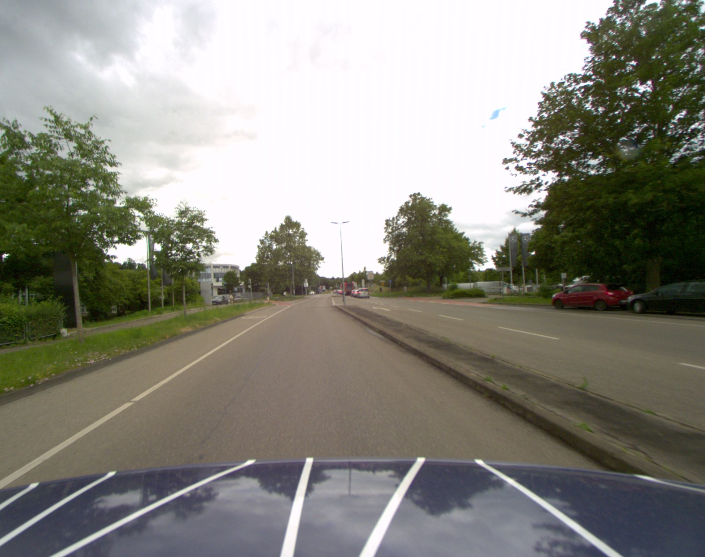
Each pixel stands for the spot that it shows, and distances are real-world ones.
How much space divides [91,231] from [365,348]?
821cm

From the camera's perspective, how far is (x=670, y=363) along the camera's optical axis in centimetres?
762

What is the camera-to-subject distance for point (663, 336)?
433 inches

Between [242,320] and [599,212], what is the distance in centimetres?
2007

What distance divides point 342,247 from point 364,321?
16.7 meters

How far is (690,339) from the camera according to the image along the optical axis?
10414mm

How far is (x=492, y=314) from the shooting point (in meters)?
20.1

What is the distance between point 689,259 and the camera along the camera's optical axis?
82.8 feet

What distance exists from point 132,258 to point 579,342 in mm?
14467

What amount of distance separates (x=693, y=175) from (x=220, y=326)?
21024 mm

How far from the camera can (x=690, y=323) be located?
560 inches

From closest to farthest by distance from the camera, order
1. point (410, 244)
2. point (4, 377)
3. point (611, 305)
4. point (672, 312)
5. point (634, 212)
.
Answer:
1. point (4, 377)
2. point (672, 312)
3. point (634, 212)
4. point (611, 305)
5. point (410, 244)

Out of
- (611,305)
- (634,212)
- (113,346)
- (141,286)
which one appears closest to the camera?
(113,346)

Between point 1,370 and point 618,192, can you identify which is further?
point 618,192

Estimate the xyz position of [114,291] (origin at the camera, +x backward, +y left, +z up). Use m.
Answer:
(-22.11, 17.60, -0.92)

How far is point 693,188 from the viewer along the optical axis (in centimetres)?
1667

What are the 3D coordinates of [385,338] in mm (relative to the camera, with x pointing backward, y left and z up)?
(-10772, -974, -1939)

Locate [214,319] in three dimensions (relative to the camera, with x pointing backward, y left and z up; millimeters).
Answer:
(-17314, 7725, -2274)

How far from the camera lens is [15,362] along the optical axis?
22.2 ft

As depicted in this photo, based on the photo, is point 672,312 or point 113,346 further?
point 672,312

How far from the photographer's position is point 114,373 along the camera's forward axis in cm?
661

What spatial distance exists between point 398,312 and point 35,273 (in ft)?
76.5

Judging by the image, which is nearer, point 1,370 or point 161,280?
point 1,370
